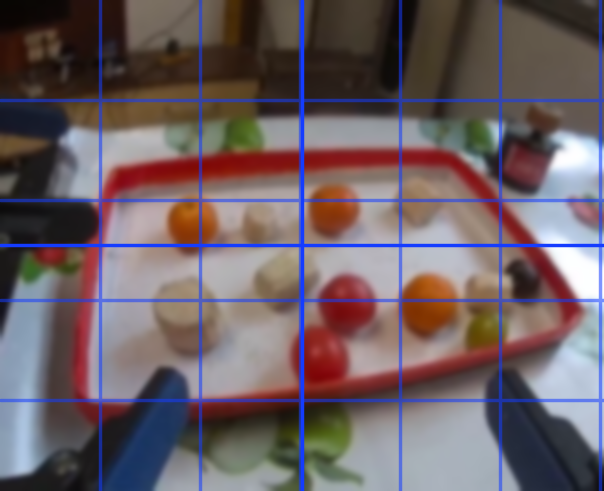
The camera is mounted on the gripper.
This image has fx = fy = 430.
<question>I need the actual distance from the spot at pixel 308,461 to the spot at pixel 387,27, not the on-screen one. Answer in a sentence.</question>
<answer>From the spot at pixel 308,461 to the spot at pixel 387,27 it is 1966 millimeters.</answer>
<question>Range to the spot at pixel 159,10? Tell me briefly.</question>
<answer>The depth of the spot at pixel 159,10 is 1784 millimeters.</answer>
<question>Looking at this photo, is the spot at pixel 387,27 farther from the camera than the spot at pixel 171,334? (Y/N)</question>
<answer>Y</answer>
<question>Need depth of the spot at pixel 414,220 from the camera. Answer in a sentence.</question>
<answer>The spot at pixel 414,220 lies at roughly 322 millimeters from the camera.</answer>
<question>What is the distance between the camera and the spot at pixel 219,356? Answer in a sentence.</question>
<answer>Along the camera's viewing axis, the spot at pixel 219,356 is 227 millimeters out.</answer>
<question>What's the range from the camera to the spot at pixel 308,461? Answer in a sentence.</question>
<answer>The distance between the lens and the spot at pixel 308,461 is 187 millimeters.</answer>
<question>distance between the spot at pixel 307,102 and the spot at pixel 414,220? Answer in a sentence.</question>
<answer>The spot at pixel 414,220 lies at a distance from the spot at pixel 307,102 of about 972 millimeters.</answer>
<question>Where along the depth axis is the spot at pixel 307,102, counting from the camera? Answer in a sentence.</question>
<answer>Along the camera's viewing axis, the spot at pixel 307,102 is 1208 millimeters out.</answer>
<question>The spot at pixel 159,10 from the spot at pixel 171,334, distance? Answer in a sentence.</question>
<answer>The segment joining the spot at pixel 159,10 and the spot at pixel 171,334 has a length of 2057 millimeters.</answer>
